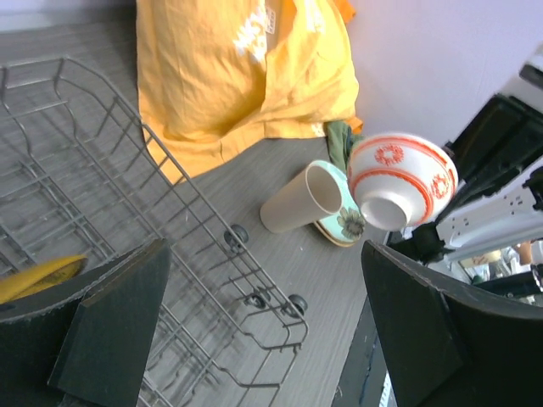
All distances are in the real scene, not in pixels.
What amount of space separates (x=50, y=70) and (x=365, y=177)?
1.409 ft

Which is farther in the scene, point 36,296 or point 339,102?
point 339,102

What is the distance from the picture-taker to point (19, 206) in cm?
35.0

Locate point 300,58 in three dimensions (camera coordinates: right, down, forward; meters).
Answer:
(0.051, -0.261, 0.592)

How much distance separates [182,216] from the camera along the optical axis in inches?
19.08

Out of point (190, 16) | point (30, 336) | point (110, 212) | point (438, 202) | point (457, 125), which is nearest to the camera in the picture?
point (30, 336)

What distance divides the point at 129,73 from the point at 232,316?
16.09 inches

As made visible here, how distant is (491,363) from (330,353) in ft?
1.828

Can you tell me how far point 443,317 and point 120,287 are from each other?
8.9 centimetres

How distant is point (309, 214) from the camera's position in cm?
52.3

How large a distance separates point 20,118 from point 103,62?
16.4cm

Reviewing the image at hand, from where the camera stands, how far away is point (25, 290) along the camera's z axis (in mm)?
214

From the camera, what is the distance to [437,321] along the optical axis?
83 mm

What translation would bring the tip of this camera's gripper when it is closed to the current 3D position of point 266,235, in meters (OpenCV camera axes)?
(-0.006, 0.034, 0.434)

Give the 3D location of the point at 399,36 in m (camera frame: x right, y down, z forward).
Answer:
(0.337, -0.448, 0.877)

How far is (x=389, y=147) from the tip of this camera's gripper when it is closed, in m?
0.214

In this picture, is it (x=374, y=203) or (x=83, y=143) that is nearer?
(x=374, y=203)

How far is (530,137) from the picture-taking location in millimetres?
302

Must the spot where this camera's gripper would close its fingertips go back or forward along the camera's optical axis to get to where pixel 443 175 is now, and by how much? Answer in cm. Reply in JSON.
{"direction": "forward", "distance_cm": 16.0}

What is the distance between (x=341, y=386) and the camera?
55.7cm

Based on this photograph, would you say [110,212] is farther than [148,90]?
No

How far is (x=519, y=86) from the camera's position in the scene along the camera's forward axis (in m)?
0.301

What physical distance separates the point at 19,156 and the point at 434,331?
0.443 m

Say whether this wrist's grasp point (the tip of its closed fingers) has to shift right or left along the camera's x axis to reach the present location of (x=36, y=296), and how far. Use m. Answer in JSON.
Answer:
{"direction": "left", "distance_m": 0.056}

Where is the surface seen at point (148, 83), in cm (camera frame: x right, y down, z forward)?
(-19.0, -18.7, 50.8)

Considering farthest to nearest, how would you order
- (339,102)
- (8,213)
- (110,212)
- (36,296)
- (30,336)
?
(339,102) > (110,212) > (8,213) > (36,296) > (30,336)

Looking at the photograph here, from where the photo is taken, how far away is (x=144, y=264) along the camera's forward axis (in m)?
0.118
